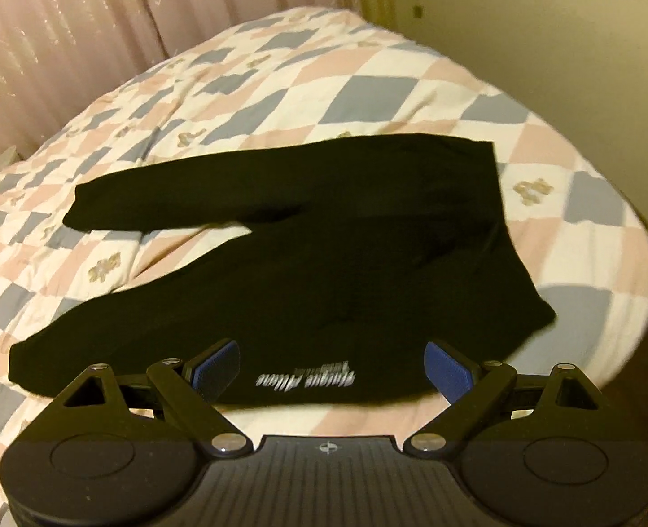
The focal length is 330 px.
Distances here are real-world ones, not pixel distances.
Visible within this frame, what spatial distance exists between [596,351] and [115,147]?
1.098 m

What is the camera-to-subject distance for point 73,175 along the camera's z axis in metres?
0.758

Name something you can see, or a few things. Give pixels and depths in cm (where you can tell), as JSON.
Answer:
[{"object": "pink curtain", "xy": [86, 22]}, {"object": "quilt", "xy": [378, 94], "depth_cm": 61.0}, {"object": "plain wall", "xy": [557, 44], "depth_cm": 98.3}, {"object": "white lettering", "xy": [309, 377], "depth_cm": 34.4}]

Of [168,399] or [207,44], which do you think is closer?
[168,399]

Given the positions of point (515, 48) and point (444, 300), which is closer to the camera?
point (444, 300)

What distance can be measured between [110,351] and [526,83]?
6.291 ft

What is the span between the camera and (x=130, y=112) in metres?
0.861

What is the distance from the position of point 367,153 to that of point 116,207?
19.56 inches

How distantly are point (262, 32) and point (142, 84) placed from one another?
0.469m

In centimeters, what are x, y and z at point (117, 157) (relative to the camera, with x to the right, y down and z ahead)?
(-52.8, -27.5, 71.5)

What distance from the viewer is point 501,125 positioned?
549 mm

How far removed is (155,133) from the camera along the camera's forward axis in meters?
0.735

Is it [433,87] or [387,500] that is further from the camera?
[433,87]

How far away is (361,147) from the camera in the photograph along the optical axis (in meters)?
0.535

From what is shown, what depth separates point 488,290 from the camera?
35.4 centimetres

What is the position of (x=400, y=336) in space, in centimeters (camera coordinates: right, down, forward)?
(8.2, 7.8, 35.0)

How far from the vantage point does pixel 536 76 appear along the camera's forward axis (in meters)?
1.219

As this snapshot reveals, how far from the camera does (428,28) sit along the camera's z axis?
171.1 cm
